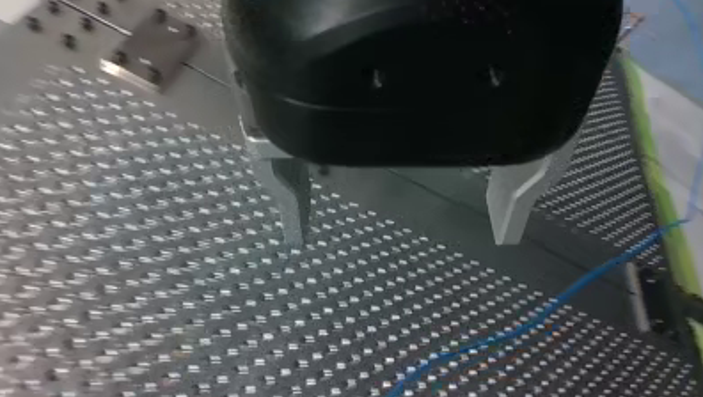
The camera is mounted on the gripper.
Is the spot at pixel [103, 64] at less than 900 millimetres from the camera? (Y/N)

Y.

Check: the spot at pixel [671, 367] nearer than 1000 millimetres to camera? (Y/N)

Y.

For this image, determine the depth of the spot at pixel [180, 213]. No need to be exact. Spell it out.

Four hundred thirteen millimetres.

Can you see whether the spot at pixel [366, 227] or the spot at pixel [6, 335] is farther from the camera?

The spot at pixel [366, 227].

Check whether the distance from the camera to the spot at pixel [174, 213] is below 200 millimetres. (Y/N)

N.

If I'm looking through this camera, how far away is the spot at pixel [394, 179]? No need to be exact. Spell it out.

Five hundred fifty-four millimetres.

